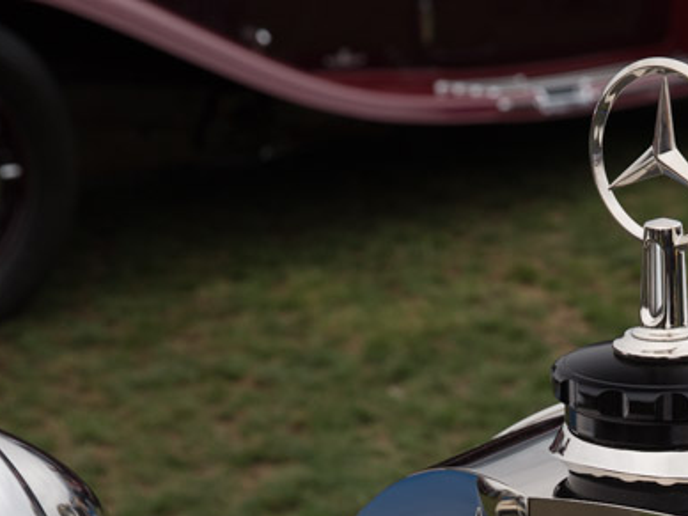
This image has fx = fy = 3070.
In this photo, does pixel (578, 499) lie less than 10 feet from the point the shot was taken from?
Yes.

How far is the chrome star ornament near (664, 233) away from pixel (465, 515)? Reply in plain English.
Straight-line distance, the chrome star ornament near (664, 233) to pixel (465, 515): 0.6 feet.

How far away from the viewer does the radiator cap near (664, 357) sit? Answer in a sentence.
The radiator cap near (664, 357) sits 4.5 feet from the camera.

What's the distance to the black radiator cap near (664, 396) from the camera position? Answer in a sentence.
The black radiator cap near (664, 396) is at a depth of 4.5 feet.

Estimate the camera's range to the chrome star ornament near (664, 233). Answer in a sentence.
The camera is separated from the chrome star ornament near (664, 233) by 4.5 feet.

